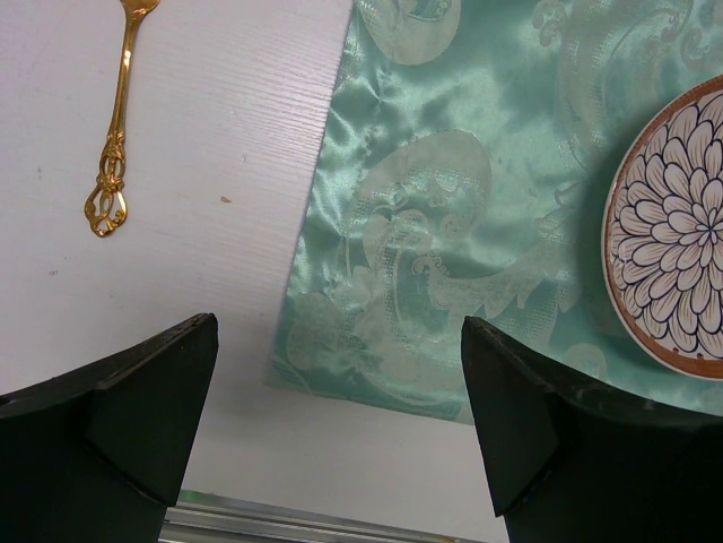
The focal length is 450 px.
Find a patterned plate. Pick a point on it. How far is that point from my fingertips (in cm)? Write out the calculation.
Where the fingertips would meet: at (336, 325), depth ≈ 14.9 cm
Patterned plate: at (676, 233), depth ≈ 31.4 cm
Ahead = object depth − fingertip depth = 31.4 − 14.9 = 16.5 cm
Right of the fingertips ≈ 23.7 cm
Down from the fingertips ≈ -4.7 cm
Total distance = √(ahead² + right² + down²) = √(16.5² + 23.7² + (-4.7)²) = 29.3 cm
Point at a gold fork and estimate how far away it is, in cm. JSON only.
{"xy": [115, 125], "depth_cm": 27.4}
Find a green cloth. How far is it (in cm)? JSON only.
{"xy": [452, 227], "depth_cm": 30.3}
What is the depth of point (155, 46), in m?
0.27
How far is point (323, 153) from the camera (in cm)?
28.8
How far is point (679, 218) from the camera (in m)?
0.31
